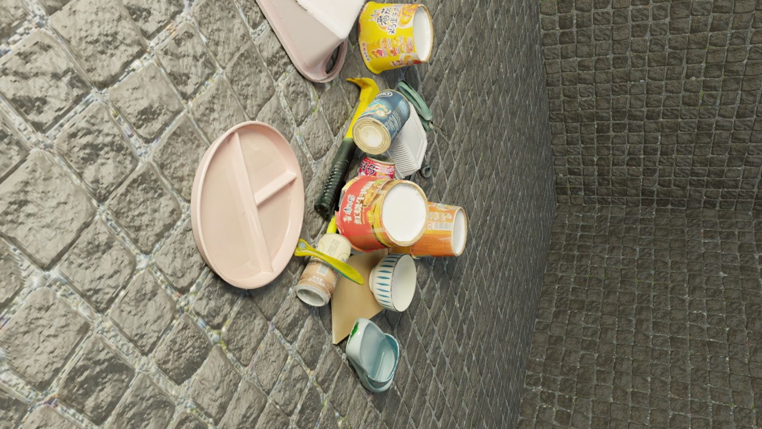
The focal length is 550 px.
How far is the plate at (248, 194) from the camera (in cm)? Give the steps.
Edge pixels: (248, 120), (247, 288)
Physical size ≈ 23.2 cm
Size in the image = √((248 - 247)² + (288 - 120)²) = 168 px
Depth = focal length · physical size / size in the image = 550 · 23.2 / 168 = 76.0 cm
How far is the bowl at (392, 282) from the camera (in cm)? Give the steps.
Edge pixels: (395, 253), (395, 311)
Physical size ≈ 11.5 cm
Size in the image = 311 - 253 = 58 px
Depth = focal length · physical size / size in the image = 550 · 11.5 / 58 = 109.1 cm
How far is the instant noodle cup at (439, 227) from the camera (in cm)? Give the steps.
Edge pixels: (411, 246), (465, 246)
Physical size ≈ 13.2 cm
Size in the image = 465 - 411 = 54 px
Depth = focal length · physical size / size in the image = 550 · 13.2 / 54 = 134.4 cm
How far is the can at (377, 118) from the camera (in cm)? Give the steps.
Edge pixels: (401, 93), (363, 151)
Physical size ≈ 12.6 cm
Size in the image = √((401 - 363)² + (151 - 93)²) = 69 px
Depth = focal length · physical size / size in the image = 550 · 12.6 / 69 = 100.4 cm
